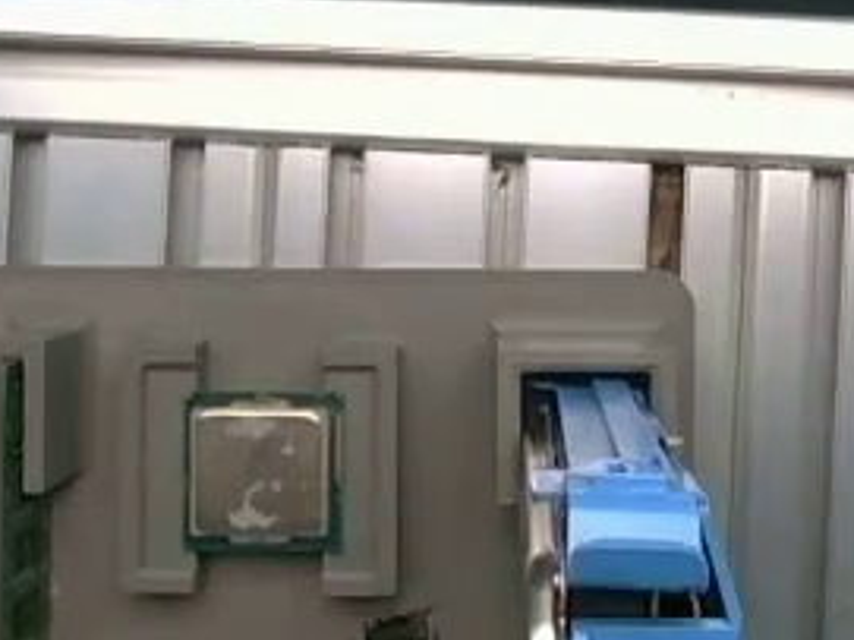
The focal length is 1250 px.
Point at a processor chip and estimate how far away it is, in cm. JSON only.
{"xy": [263, 449], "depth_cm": 28.9}
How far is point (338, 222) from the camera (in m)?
0.31
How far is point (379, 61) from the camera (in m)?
0.31
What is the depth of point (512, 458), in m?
0.27
